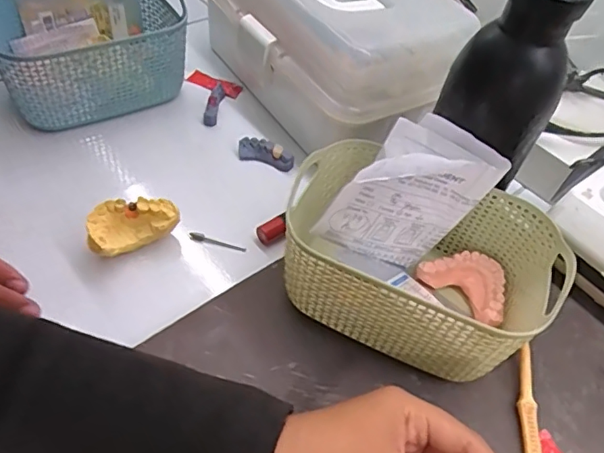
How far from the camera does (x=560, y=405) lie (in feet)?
1.157

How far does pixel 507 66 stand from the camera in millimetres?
319

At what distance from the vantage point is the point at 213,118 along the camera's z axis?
48.8 centimetres

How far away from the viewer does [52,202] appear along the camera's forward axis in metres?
0.485

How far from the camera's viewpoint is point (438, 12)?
442mm

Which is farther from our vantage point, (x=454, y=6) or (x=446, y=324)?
(x=454, y=6)

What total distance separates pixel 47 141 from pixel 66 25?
11.8 centimetres

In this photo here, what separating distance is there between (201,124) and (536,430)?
1.210 feet

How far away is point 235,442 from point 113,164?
332mm

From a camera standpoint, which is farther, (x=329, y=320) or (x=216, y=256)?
(x=216, y=256)

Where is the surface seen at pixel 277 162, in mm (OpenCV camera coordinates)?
(-22, -57, 468)

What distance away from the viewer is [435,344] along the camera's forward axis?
31.6cm

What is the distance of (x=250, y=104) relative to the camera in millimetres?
528

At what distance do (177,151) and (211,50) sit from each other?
166mm

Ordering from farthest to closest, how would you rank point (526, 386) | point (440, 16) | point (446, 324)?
point (440, 16)
point (526, 386)
point (446, 324)

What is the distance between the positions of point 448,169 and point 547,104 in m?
0.076

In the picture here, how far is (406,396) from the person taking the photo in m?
0.283

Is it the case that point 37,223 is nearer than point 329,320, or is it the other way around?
point 329,320

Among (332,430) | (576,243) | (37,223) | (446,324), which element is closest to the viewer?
(332,430)

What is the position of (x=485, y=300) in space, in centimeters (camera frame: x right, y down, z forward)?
(13.0, 5.2, 37.3)

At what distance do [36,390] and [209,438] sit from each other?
8.9cm

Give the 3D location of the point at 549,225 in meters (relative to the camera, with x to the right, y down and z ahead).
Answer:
(0.163, -0.001, 0.348)

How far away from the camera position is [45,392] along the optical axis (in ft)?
0.843
